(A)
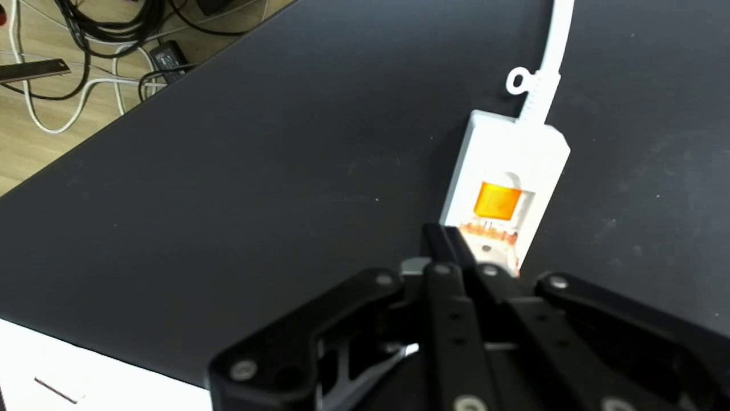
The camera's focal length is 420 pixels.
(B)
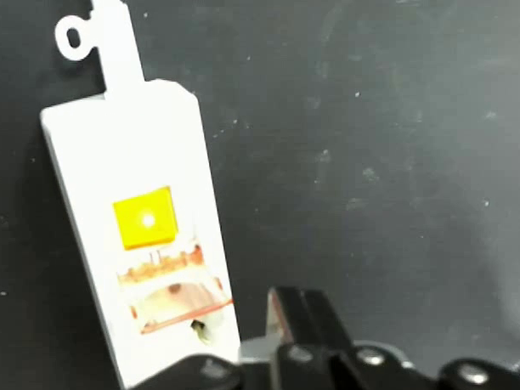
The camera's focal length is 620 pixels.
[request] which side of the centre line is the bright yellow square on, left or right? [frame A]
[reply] right
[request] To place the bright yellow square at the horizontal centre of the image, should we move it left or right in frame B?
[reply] right
